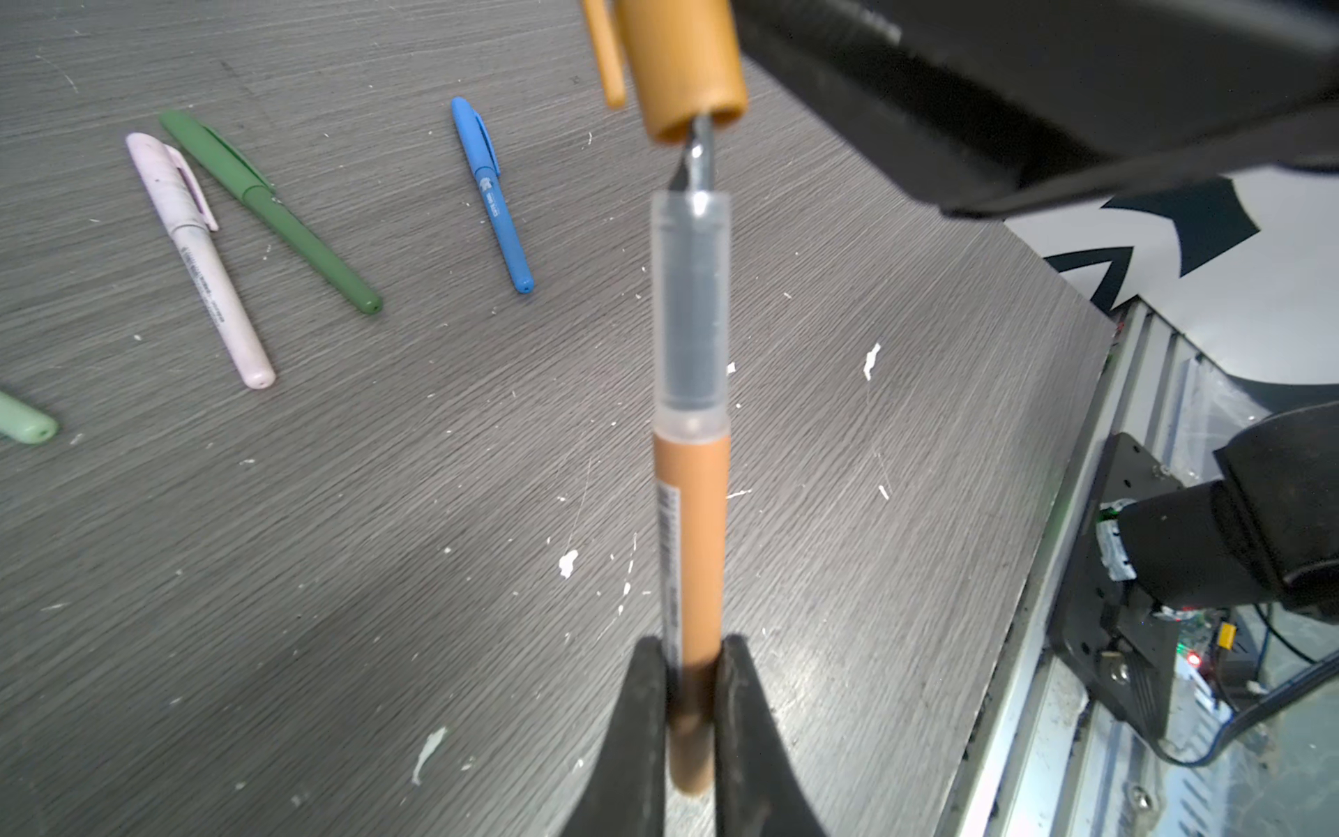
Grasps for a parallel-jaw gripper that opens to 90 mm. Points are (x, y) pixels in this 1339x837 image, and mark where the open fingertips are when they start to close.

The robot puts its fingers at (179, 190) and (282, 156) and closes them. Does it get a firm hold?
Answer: No

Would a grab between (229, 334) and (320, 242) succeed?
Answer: No

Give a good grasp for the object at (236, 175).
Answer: [[239, 236], [310, 205]]

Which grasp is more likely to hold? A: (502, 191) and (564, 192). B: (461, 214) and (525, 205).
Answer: B

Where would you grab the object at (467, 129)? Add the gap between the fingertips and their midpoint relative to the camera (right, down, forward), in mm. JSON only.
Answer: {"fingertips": [[461, 199], [517, 195]], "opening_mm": 32, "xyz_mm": [-118, -113, 279]}

